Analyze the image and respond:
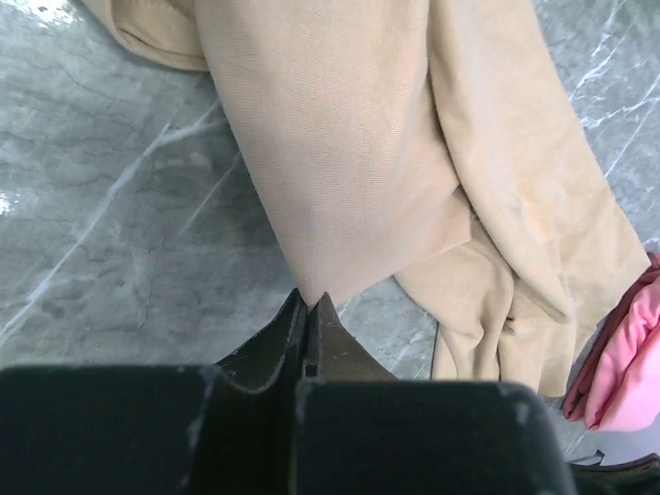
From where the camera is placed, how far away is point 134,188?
153mm

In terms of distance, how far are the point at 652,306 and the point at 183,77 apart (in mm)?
507

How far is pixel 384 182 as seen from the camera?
0.159 metres

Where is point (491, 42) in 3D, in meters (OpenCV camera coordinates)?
(0.086, -0.110, 0.217)

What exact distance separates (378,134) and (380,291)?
0.117 metres

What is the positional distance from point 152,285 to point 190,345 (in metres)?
0.036

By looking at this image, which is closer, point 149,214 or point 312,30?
point 312,30

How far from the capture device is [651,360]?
1.434 ft

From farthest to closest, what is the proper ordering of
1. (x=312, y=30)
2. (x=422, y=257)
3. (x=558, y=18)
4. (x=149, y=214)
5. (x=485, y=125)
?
(x=558, y=18) > (x=422, y=257) > (x=485, y=125) > (x=149, y=214) > (x=312, y=30)

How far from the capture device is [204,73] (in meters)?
0.154

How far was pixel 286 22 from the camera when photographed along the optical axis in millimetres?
128

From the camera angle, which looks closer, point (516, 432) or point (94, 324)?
point (516, 432)

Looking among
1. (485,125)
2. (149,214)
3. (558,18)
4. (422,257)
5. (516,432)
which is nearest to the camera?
(516,432)

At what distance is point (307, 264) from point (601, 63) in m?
0.291

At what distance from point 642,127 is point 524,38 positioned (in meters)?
0.222

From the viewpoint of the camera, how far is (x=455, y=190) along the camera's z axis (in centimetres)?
22.5

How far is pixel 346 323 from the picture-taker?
0.784ft

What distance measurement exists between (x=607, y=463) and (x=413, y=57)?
805 mm

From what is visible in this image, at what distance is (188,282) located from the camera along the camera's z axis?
0.582 feet

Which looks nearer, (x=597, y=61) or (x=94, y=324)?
(x=94, y=324)

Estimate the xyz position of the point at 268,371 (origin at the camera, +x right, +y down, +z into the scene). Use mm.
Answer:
(-11, 23, 76)

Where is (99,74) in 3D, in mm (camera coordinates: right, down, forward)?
(-78, -58, 136)

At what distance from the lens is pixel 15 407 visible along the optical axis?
0.032 metres
